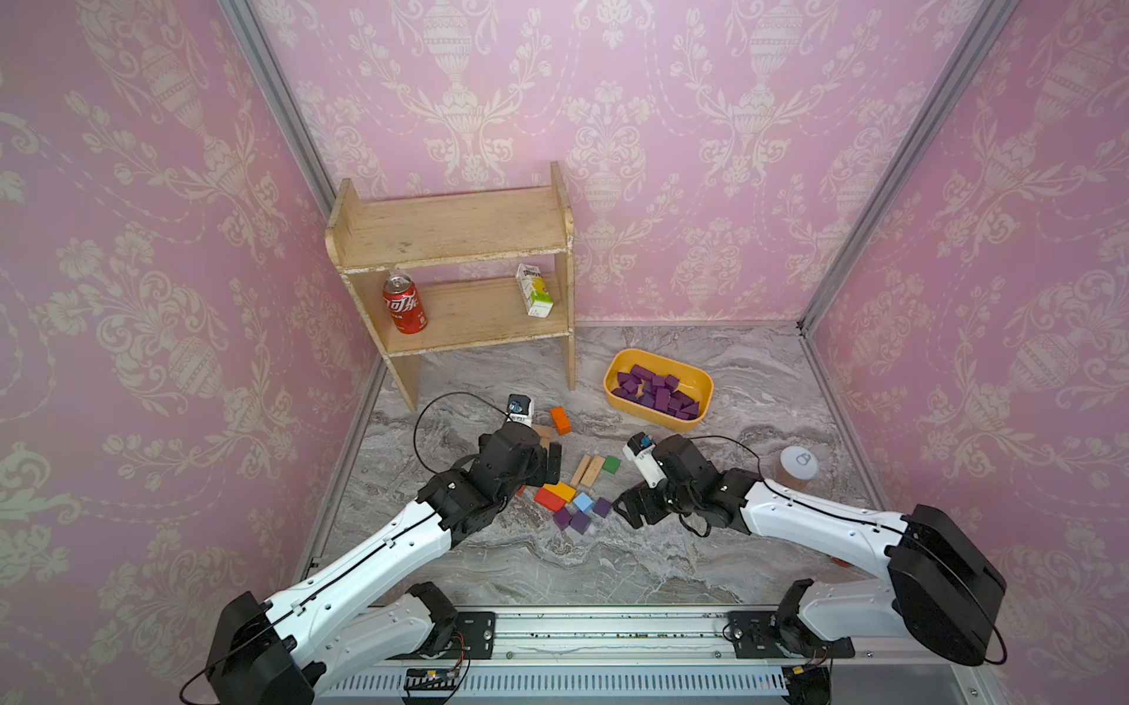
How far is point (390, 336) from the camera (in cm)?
92.7
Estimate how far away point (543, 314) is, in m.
0.933
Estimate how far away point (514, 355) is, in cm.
116.7
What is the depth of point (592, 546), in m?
0.853
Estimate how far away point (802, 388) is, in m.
1.095
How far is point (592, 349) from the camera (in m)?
1.182
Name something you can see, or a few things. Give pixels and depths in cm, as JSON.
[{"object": "red cola can", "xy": [401, 298], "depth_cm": 83.9}, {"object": "orange wooden brick", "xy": [563, 426], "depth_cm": 99.9}, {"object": "purple cube brick", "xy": [580, 521], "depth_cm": 86.2}, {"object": "wooden two-tier shelf", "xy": [441, 273], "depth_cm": 113.3}, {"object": "white green juice carton", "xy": [537, 301], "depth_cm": 90.6}]
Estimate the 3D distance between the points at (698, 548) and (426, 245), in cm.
75.8
